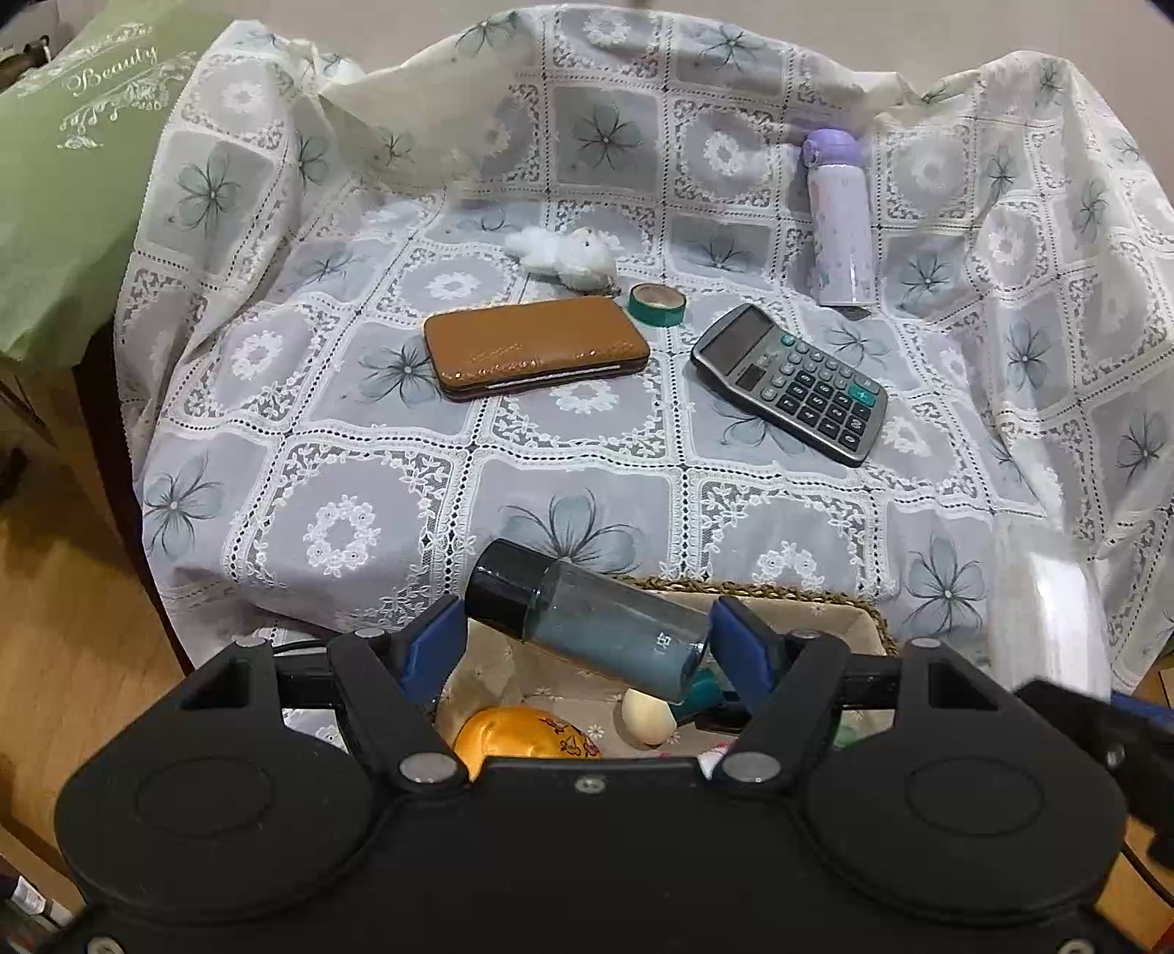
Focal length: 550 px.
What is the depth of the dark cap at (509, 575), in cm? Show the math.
True span ≈ 2.3 cm
Edge pixels: (487, 624), (523, 546)
Span in pixels = √((523 - 487)² + (624 - 546)²) = 86 px
Depth = focal length · true span / span in pixels = 550 · 2.3 / 86 = 14.7 cm
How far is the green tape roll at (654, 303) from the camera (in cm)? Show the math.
True span ≈ 4.6 cm
Edge pixels: (628, 300), (684, 309)
Span in pixels = √((684 - 628)² + (309 - 300)²) = 57 px
Depth = focal length · true span / span in pixels = 550 · 4.6 / 57 = 44.4 cm
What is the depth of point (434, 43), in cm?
40.5
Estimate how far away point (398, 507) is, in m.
0.269
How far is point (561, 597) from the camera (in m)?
0.136
